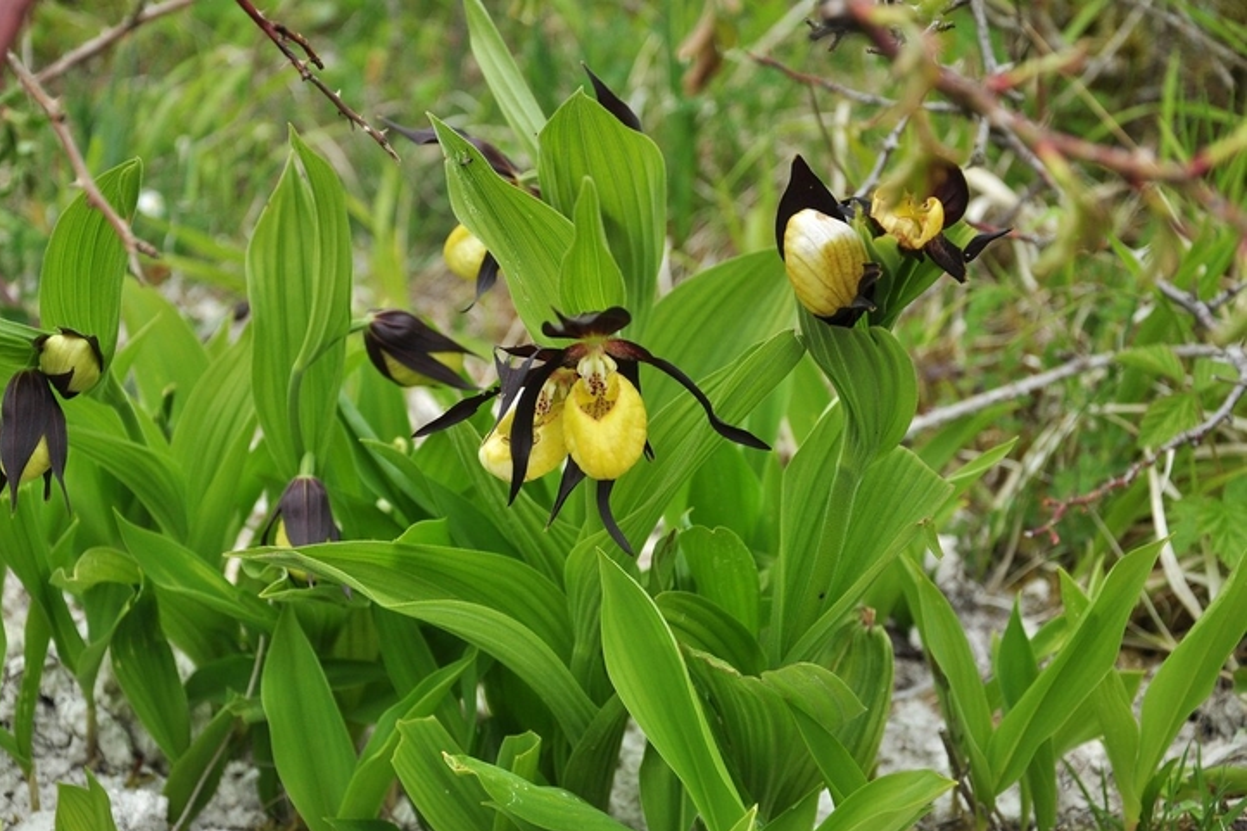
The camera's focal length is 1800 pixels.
Depth-wise, which is further back, the thin dry stick @ (82, 166) or the lady's slipper orchid flower @ (577, 412)?
[A] the lady's slipper orchid flower [B] the thin dry stick
B
Depth of the broad green leaf @ (297, 308) from the viewer?
[A] 16.3 cm [B] 123.2 cm [C] 62.8 cm [D] 32.0 cm
C
How far is the dark purple petal @ (803, 199) from me, looking through this camera?
[A] 73.7 cm [B] 50.7 cm
B
If you measured straight from the dark purple petal @ (803, 199) to the lady's slipper orchid flower @ (577, 412) with a ruler, what would you get?
[A] 8.8 cm [B] 14.9 cm
A
